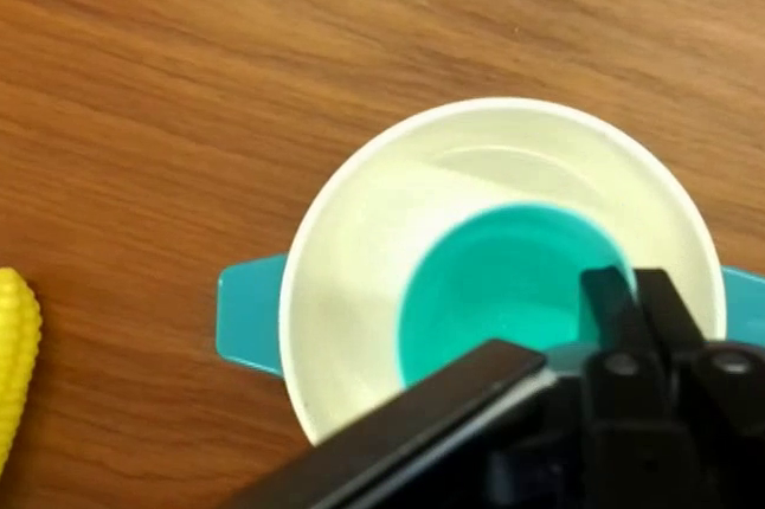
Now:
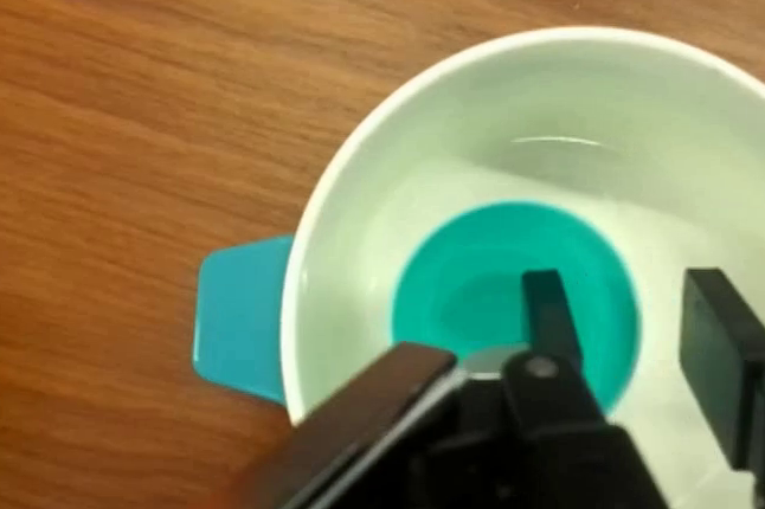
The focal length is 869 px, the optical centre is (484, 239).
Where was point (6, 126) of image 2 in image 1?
[50, 130]
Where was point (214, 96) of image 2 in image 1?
[218, 105]
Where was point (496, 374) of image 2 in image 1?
on the gripper
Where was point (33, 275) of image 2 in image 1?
[83, 251]
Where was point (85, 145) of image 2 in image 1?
[116, 146]
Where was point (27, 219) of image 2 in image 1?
[74, 206]
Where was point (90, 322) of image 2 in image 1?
[130, 288]
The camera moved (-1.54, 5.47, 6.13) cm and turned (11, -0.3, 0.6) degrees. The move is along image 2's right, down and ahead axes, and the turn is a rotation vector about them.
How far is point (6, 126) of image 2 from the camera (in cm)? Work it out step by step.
Same point in image 1: (50, 130)
Lens distortion: small
Corrected for the turn = (50, 130) rotated by (-11, 0.3, -0.6) degrees = (58, 302)
Parallax in y = 302 - 126 = 176 px
Pixels from centre = 302 - 239 = 63 px
Depth = (focal length · move down - pixels from centre · move ahead) / parallax = (869 · 5.47 - 63 · 6.13) / 176 = (4753.43 - 386.19) / 176 = 4367.24 / 176 = 24.8 cm
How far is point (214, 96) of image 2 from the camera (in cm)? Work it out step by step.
Same point in image 1: (218, 105)
Lens distortion: small
Corrected for the turn = (218, 105) rotated by (-11, 0.3, -0.6) degrees = (225, 276)
Parallax in y = 276 - 96 = 180 px
Pixels from centre = 276 - 239 = 37 px
Depth = (focal length · move down - pixels from centre · move ahead) / parallax = (869 · 5.47 - 37 · 6.13) / 180 = (4753.43 - 226.81) / 180 = 4526.62 / 180 = 25.1 cm
